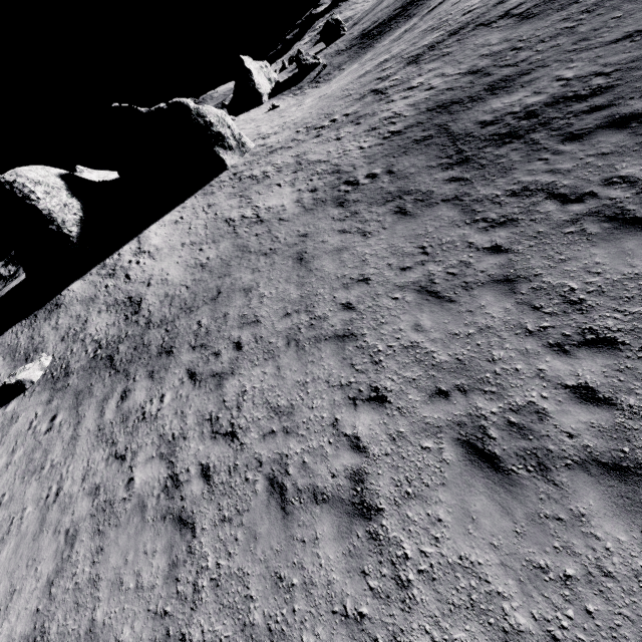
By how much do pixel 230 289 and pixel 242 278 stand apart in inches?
27.6

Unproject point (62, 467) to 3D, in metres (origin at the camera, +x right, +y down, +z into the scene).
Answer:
(-8.71, 4.95, 10.82)

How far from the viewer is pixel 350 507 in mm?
5902

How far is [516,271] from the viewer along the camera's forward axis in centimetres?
732

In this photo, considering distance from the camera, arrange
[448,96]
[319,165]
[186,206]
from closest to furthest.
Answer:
[448,96]
[319,165]
[186,206]

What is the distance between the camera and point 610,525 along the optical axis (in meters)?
4.14

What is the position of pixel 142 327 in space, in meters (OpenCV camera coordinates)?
(-8.38, 0.31, 15.11)

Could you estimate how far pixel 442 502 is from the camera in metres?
5.25

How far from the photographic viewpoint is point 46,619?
7.37m

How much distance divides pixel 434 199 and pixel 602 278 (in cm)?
576

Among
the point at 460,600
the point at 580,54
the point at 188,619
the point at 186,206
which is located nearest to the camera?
the point at 460,600

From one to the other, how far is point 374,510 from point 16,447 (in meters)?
14.8

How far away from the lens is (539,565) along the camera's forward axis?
13.9ft

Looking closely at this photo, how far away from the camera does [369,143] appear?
1658 cm

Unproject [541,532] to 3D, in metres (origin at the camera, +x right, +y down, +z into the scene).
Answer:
(3.04, 2.92, 4.43)

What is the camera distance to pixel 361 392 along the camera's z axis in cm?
738

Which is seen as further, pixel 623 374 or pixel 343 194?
pixel 343 194

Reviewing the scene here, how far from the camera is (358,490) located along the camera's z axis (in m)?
6.03

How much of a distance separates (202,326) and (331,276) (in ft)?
18.9

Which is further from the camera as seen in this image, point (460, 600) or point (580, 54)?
point (580, 54)

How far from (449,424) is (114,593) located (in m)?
8.08

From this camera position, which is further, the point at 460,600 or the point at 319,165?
the point at 319,165

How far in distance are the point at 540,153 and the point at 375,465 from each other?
390 inches
